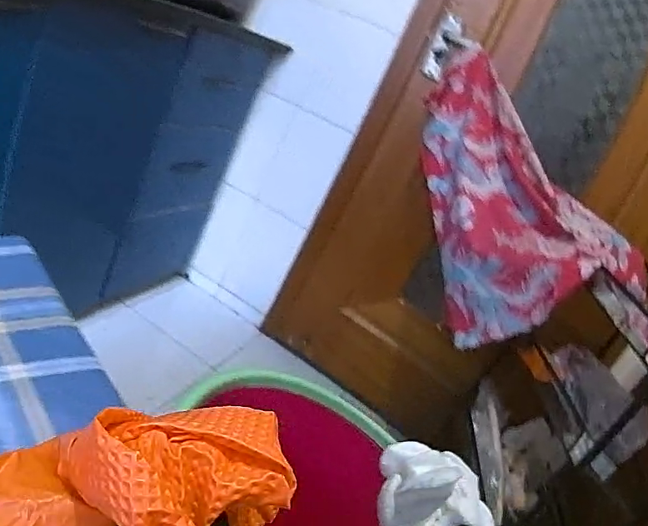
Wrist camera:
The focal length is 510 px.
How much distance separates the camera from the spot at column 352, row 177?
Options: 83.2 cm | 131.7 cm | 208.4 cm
131.7 cm
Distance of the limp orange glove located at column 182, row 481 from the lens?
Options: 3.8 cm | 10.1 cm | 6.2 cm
10.1 cm
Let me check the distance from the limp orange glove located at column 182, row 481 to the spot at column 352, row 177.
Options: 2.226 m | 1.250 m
1.250 m
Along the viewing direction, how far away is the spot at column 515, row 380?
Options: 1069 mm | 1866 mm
1069 mm
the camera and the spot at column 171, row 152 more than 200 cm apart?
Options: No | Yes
No
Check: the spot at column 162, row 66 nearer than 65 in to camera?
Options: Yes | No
Yes
